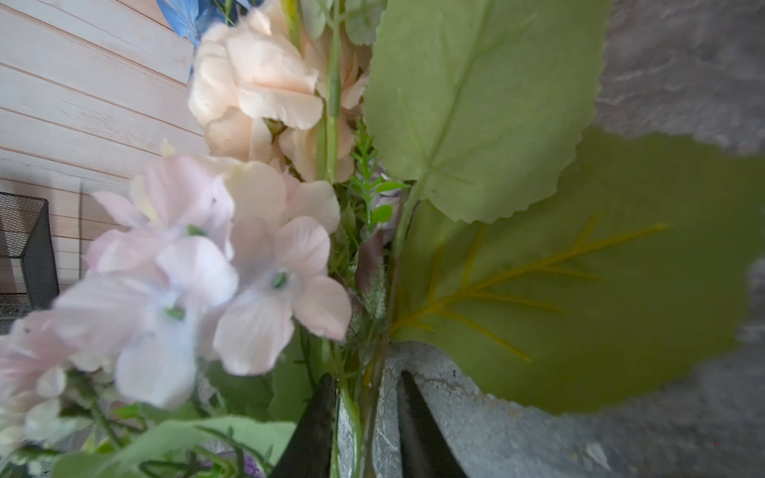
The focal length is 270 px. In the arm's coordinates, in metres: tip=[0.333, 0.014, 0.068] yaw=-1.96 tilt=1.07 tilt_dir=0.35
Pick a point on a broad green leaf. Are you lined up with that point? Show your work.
Broad green leaf: pixel (482, 92)
Spot straight below the gripper: (450, 363)
Gap right in the image ≈ 0.050 m
Gap up in the image ≈ 0.085 m
Image right, in the arm's axes = (cos(yaw), sin(yaw)) = (cos(-1.96), sin(-1.96)) = (-0.379, -0.925)
Image up, in the arm's axes = (-sin(yaw), cos(yaw)) = (0.925, -0.379)
Move = gap right × image right + gap up × image up = 0.050 × (-0.379, -0.925) + 0.085 × (0.925, -0.379) = (0.060, -0.078) m
Target = tip + move = (0.333, 0.014) + (0.060, -0.078) = (0.393, -0.064) m
Length of the move = √(0.060² + (-0.078)²) = 0.098 m
Lined up (within 0.02 m)? 0.098 ≥ 0.02, so no
